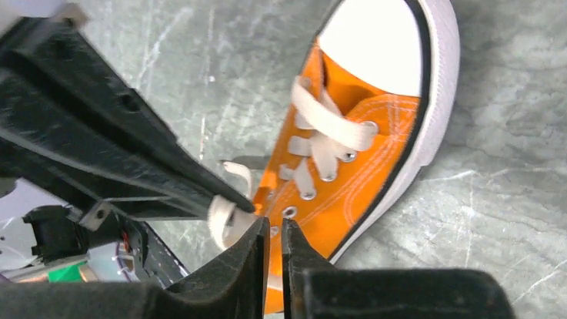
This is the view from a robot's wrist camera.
1. what's the forward distance to the shoe at pixel (361, 135) from the fingertips along the approach axis
Use cm. Answer in a sentence.
The along-axis distance from the fingertips to the shoe at pixel (361, 135) works out to 3.4 centimetres.
2. On which side, left or right, of the fingers is the shoe at pixel (361, 135)? Answer in a sentence.
For alignment with the shoe at pixel (361, 135), the direction of travel is right.
